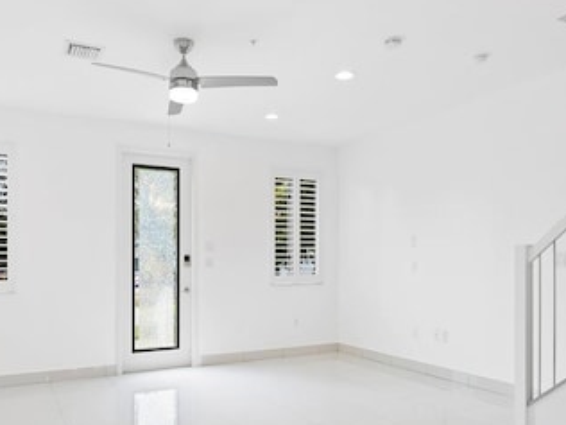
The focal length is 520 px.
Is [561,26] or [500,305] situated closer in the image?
[561,26]

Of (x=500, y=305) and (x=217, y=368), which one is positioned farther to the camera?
(x=217, y=368)

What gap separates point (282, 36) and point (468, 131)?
8.15ft

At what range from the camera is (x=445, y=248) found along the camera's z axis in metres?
5.46

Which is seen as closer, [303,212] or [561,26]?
[561,26]

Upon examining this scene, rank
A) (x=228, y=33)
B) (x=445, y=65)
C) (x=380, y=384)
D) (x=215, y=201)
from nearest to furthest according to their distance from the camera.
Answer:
1. (x=228, y=33)
2. (x=445, y=65)
3. (x=380, y=384)
4. (x=215, y=201)

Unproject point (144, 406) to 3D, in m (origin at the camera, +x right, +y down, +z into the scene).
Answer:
(-1.25, 1.74, 4.39)

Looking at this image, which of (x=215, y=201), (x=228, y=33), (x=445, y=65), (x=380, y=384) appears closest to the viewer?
(x=228, y=33)

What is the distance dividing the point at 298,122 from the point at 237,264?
72.3 inches

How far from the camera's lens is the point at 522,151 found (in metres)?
4.74

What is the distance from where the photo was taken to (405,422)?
399cm

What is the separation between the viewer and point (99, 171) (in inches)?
221

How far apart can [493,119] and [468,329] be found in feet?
6.63

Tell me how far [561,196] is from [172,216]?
157 inches

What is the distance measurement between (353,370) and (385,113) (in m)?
2.88

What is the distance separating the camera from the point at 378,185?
646 centimetres

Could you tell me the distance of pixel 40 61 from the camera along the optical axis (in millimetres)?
4063

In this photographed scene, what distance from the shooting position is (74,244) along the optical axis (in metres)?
5.40

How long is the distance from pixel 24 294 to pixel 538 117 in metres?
5.11

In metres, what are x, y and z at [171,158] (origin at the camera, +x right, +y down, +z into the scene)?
(-1.33, -0.59, 6.16)

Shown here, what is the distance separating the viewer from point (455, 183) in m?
5.42

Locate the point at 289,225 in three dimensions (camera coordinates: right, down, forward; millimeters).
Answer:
(73, 205, 6808)

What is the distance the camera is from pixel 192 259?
6.09 metres
